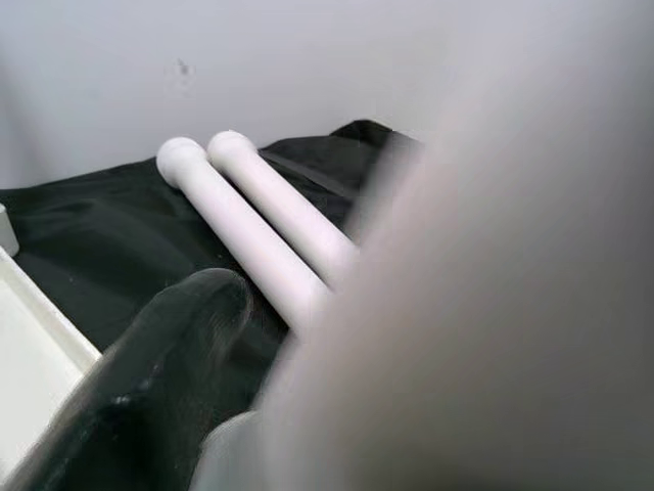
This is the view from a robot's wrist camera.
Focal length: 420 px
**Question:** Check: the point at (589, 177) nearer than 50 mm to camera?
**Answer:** No

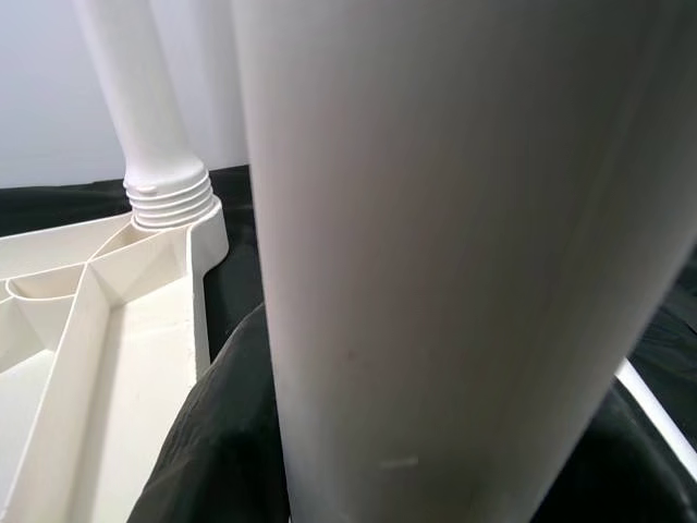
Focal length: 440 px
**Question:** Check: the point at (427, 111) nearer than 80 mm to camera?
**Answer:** Yes

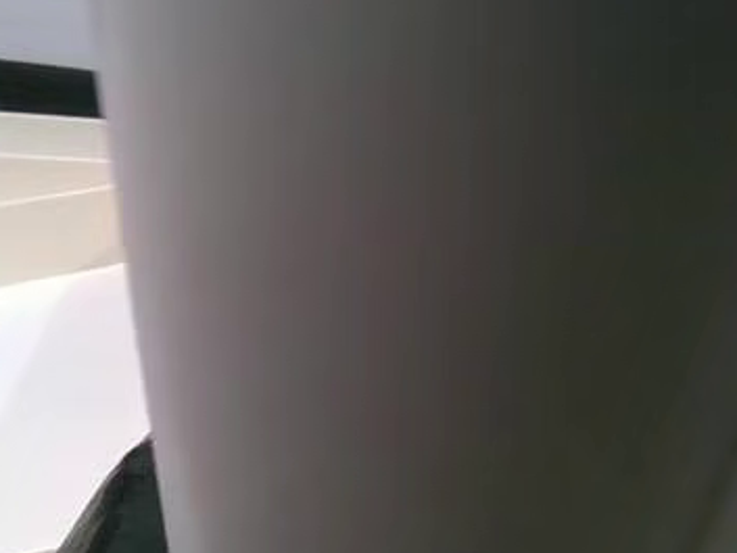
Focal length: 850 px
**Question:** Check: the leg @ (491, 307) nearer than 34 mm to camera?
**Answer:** No

